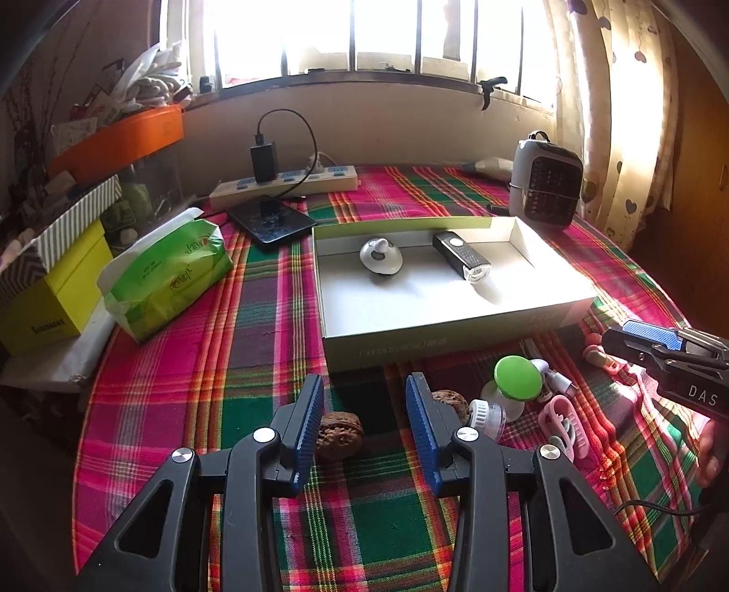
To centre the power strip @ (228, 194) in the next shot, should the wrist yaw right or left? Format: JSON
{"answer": "left"}
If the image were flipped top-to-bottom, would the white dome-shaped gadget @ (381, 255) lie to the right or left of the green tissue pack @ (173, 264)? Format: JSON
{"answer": "right"}
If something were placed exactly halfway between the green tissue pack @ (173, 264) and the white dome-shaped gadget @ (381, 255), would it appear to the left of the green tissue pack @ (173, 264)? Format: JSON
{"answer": "no"}
